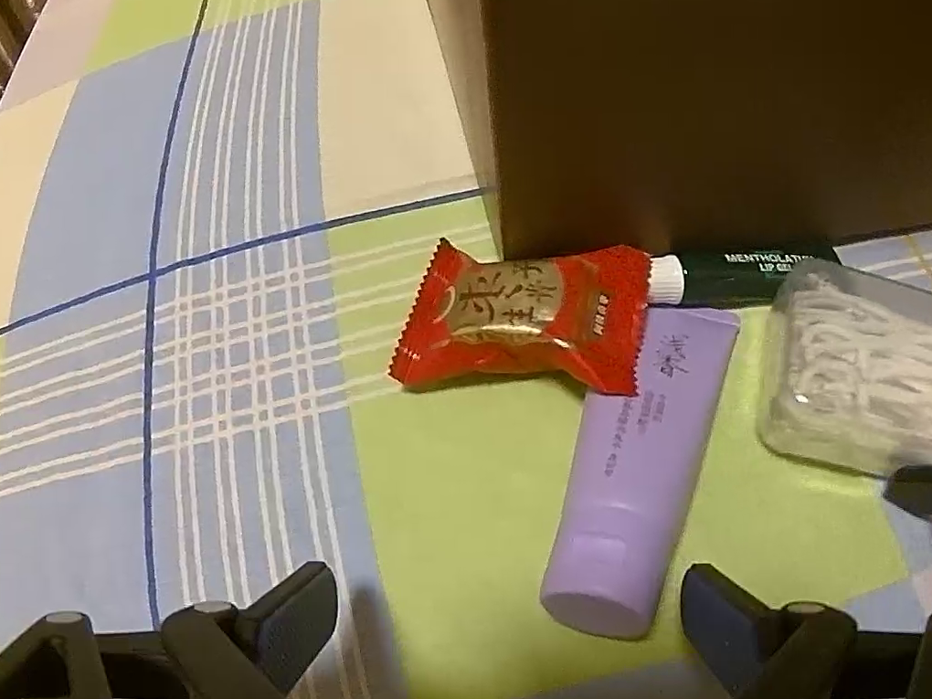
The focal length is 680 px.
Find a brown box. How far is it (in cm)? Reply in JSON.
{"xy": [658, 101], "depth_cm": 15.0}
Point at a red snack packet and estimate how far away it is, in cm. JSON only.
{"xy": [571, 315], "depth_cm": 18.5}
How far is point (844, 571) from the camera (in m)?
0.174
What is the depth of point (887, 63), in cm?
14.3
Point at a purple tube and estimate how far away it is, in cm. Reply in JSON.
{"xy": [638, 448], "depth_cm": 16.9}
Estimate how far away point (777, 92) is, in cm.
15.1
